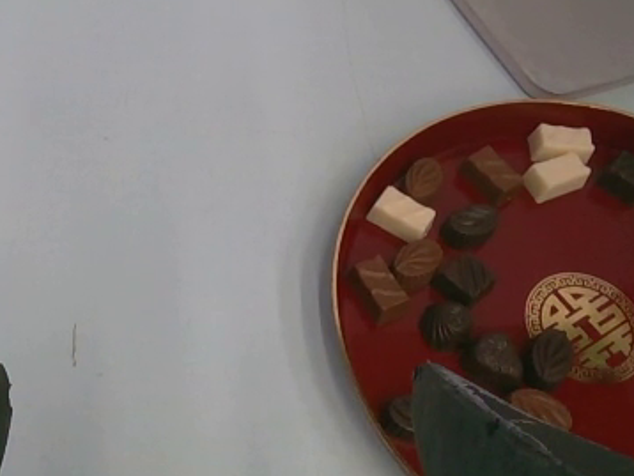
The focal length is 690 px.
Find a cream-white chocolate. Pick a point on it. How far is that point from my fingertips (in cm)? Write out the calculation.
Where the fingertips would meet: pixel (208, 383), depth ≈ 14.9 cm
Cream-white chocolate: pixel (397, 211), depth ≈ 41.2 cm
Ahead = object depth - fingertip depth = 41.2 - 14.9 = 26.3 cm
Right of the fingertips ≈ 10.9 cm
Down from the fingertips ≈ -7.1 cm
Straight-line distance = √(ahead² + right² + down²) = √(26.3² + 10.9² + (-7.1)²) = 29.3 cm
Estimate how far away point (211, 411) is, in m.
0.367
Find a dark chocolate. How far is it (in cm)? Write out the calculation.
Location: (464, 278)
Edge pixels: (443, 262), (482, 295)
Size in the image = √((482 - 443)² + (295 - 262)²) = 51 px
Real size ≈ 2.8 cm
Depth = focal length × real size / size in the image = 690 × 2.8 / 51 = 37.9 cm
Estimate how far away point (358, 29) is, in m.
0.508
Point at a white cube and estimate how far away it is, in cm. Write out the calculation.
Location: (551, 140)
Edge pixels: (530, 143), (592, 143)
Size in the image = 592 - 530 = 62 px
Real size ≈ 3.8 cm
Depth = focal length × real size / size in the image = 690 × 3.8 / 62 = 42.3 cm
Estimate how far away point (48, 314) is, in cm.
39.0
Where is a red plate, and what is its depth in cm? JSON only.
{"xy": [618, 269], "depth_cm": 41.3}
